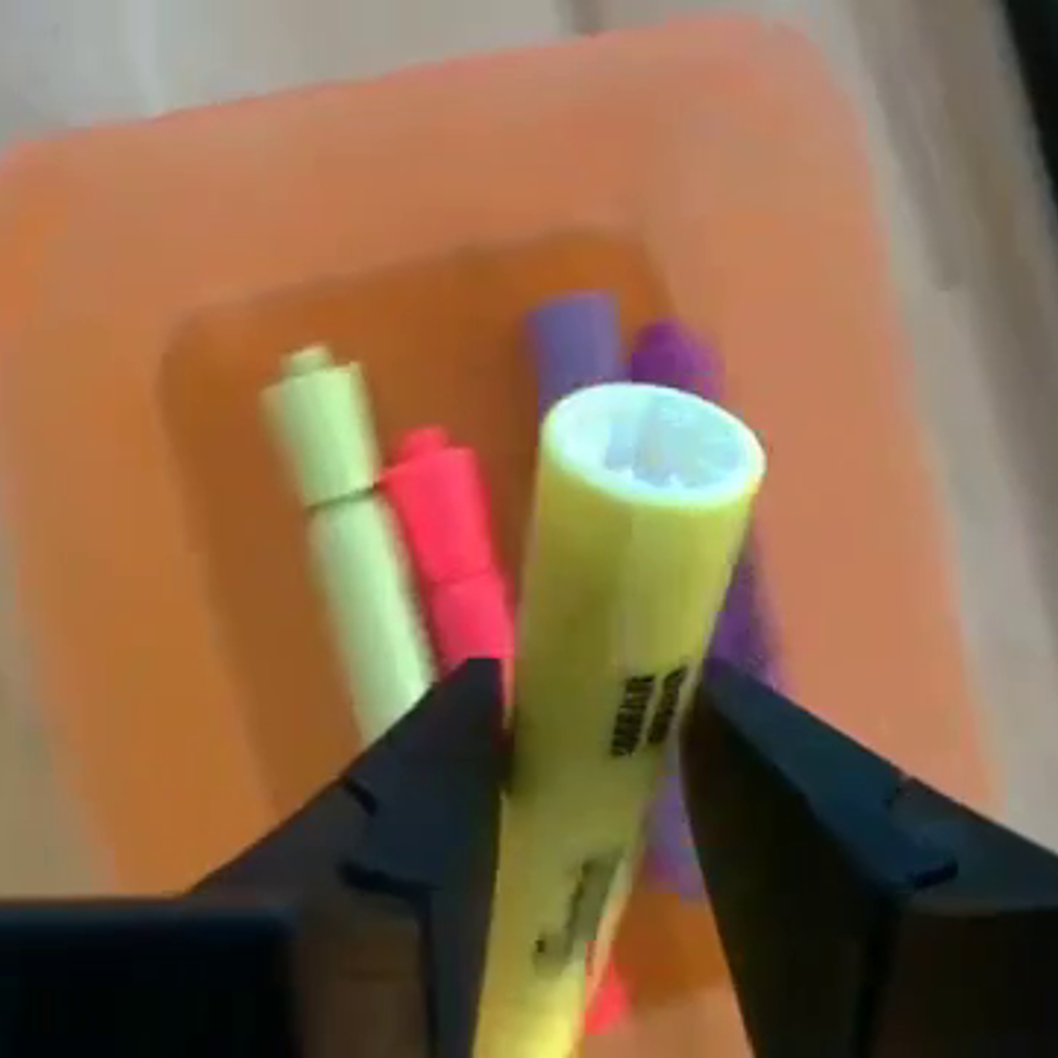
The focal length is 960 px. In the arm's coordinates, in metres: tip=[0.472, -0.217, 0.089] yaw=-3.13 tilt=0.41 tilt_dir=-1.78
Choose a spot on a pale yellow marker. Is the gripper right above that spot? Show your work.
Pale yellow marker: at (348, 530)
Where the gripper would land: (596, 696)
Error right in the picture ~ -0.033 m
Error up in the picture ~ 0.021 m
Picture right, in the arm's axes = (cos(yaw), sin(yaw)) = (cos(-3.13), sin(-3.13)) = (-1.000, -0.012)
Picture up, in the arm's axes = (-sin(yaw), cos(yaw)) = (0.012, -1.000)
Move = error right * picture right + error up * picture up = -0.033 * (-1.000, -0.012) + 0.021 * (0.012, -1.000) = (0.033, -0.021) m
Target = tip + move = (0.472, -0.217) + (0.033, -0.021) = (0.505, -0.238) m
Distance to move = sqrt(0.033**2 + (-0.021)**2) = 0.039 m
Lined up (within 0.02 m)? 0.039 >= 0.02, so no
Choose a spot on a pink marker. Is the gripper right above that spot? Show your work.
Pink marker: at (456, 559)
Where the gripper would land: (596, 696)
Error right in the picture ~ -0.014 m
Error up in the picture ~ 0.016 m
Picture right, in the arm's axes = (cos(yaw), sin(yaw)) = (cos(-3.13), sin(-3.13)) = (-1.000, -0.012)
Picture up, in the arm's axes = (-sin(yaw), cos(yaw)) = (0.012, -1.000)
Move = error right * picture right + error up * picture up = -0.014 * (-1.000, -0.012) + 0.016 * (0.012, -1.000) = (0.014, -0.016) m
Target = tip + move = (0.472, -0.217) + (0.014, -0.016) = (0.486, -0.233) m
Distance to move = sqrt(0.014**2 + (-0.016)**2) = 0.021 m
Lined up (within 0.02 m)? 0.021 >= 0.02, so no
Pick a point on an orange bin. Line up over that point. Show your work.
Orange bin: at (54, 295)
Where the gripper would land: (596, 696)
Error right in the picture ~ -0.090 m
Error up in the picture ~ 0.066 m
Picture right, in the arm's axes = (cos(yaw), sin(yaw)) = (cos(-3.13), sin(-3.13)) = (-1.000, -0.012)
Picture up, in the arm's axes = (-sin(yaw), cos(yaw)) = (0.012, -1.000)
Move = error right * picture right + error up * picture up = -0.090 * (-1.000, -0.012) + 0.066 * (0.012, -1.000) = (0.091, -0.065) m
Target = tip + move = (0.472, -0.217) + (0.091, -0.065) = (0.563, -0.282) m
Distance to move = sqrt(0.091**2 + (-0.065)**2) = 0.112 m
Lined up to begin with (within 0.02 m)? 0.112 >= 0.02, so no
